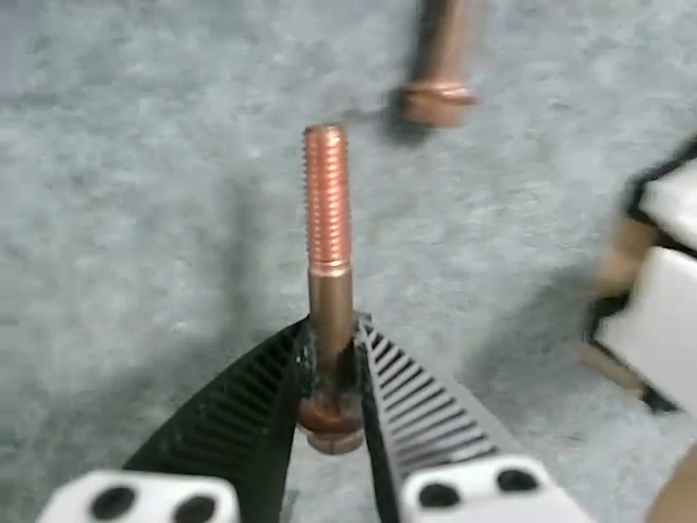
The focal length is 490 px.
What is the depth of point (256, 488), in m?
0.080
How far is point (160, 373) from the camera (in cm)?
17.6
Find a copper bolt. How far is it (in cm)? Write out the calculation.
Position in the image: (330, 418)
Edges: (314, 125), (332, 452)
Size in the image = √((332 - 314)² + (452 - 125)²) = 327 px
Real size ≈ 8.6 cm
Distance = focal length · real size / size in the image = 490 · 8.6 / 327 = 12.9 cm
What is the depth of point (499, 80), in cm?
16.6
